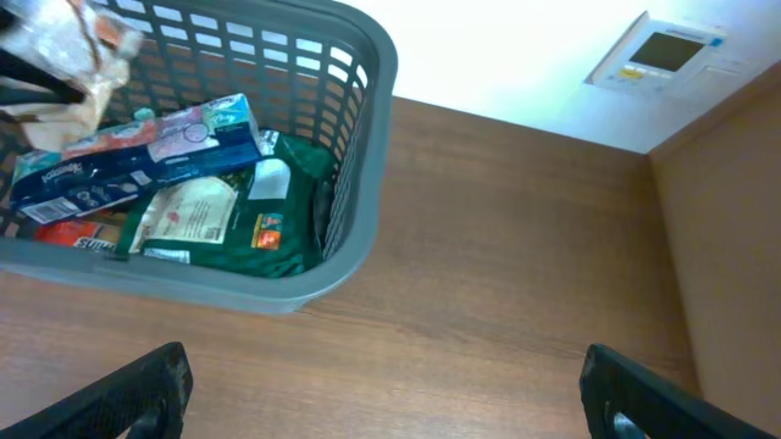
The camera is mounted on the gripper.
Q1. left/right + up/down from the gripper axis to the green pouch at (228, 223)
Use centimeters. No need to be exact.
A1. Move the gripper 18 centimeters left and 11 centimeters down.

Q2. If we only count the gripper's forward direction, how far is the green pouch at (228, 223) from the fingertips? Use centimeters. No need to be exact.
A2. About 32 centimeters.

